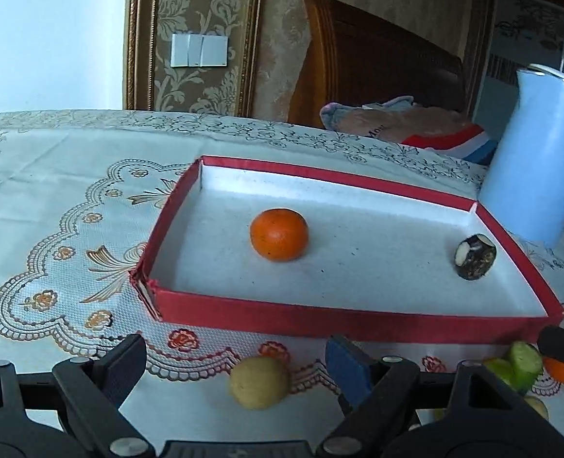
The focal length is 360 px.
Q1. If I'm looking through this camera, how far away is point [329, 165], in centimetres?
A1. 48.0cm

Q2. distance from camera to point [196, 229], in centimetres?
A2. 29.3cm

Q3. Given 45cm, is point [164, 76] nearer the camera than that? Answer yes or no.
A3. No

